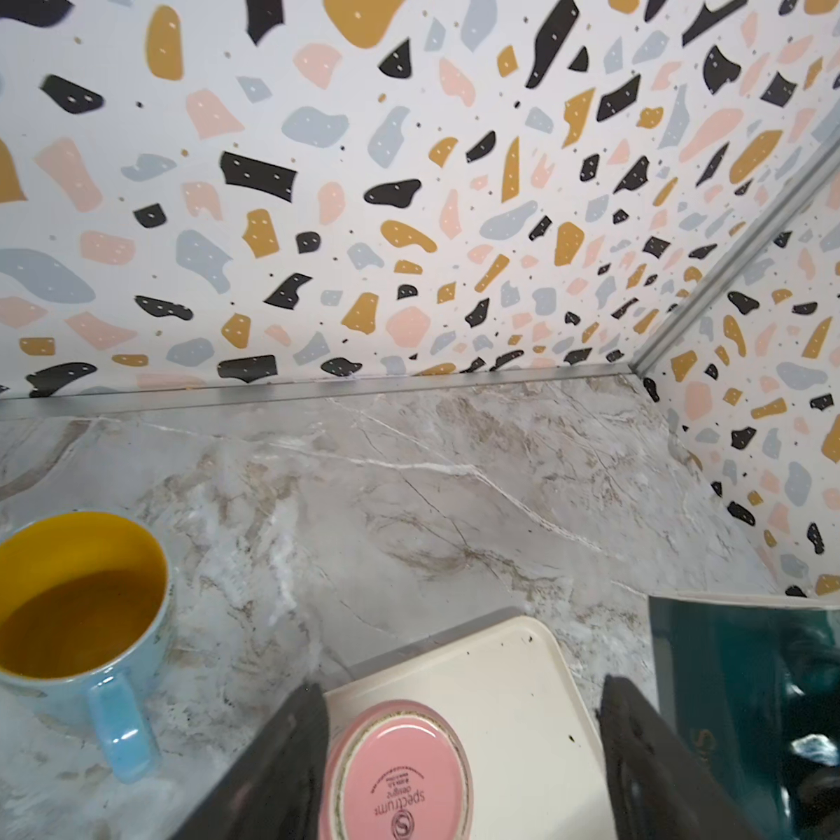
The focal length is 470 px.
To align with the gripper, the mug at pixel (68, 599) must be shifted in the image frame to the right.
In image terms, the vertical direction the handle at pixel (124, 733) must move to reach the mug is up.
